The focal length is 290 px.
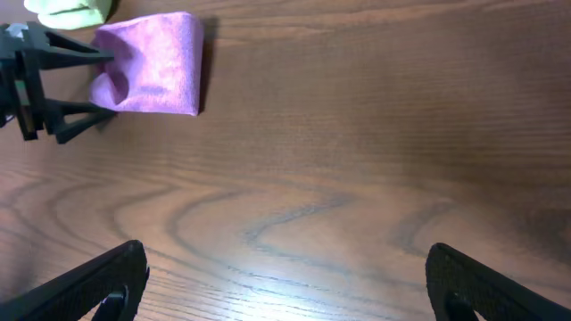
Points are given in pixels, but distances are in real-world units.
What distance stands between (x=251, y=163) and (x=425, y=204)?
16.7 centimetres

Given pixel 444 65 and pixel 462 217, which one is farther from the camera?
pixel 444 65

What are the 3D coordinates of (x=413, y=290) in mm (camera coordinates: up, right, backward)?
(-102, 102, -224)

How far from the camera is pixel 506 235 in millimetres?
214

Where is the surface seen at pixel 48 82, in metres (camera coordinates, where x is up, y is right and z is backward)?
(0.125, -0.382, -0.467)

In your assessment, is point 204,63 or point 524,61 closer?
point 524,61

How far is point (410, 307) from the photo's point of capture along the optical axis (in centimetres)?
22.2

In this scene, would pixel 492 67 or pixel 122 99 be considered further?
pixel 122 99

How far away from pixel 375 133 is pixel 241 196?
5.70 inches

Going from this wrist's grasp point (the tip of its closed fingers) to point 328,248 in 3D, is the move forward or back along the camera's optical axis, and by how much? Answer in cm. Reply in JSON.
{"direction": "forward", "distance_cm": 15.9}

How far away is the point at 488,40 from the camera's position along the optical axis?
25.3 cm

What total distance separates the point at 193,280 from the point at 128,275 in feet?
0.743

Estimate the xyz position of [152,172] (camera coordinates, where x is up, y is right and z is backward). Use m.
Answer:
(-0.016, -0.156, -0.344)

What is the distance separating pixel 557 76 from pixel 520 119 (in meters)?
0.044

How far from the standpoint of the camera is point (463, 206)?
0.748 feet

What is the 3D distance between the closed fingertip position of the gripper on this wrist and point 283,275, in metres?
0.180

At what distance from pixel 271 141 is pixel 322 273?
0.446 feet

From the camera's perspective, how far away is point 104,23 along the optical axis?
1.499 ft

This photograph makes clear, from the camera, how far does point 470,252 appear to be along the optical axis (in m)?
0.218

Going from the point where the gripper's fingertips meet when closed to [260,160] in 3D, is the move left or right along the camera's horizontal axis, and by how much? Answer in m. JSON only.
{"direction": "left", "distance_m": 0.023}

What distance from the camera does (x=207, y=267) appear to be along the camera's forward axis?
28.9cm

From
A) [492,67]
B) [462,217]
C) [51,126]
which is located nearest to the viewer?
[462,217]

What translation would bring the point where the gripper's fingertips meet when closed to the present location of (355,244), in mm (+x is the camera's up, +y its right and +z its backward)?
(-38, 62, -153)

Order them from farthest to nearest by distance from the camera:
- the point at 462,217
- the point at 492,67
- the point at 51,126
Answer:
the point at 51,126 → the point at 492,67 → the point at 462,217

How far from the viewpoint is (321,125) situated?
28.6 centimetres

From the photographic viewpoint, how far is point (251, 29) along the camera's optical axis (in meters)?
0.350

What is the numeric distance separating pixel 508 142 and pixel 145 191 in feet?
1.188
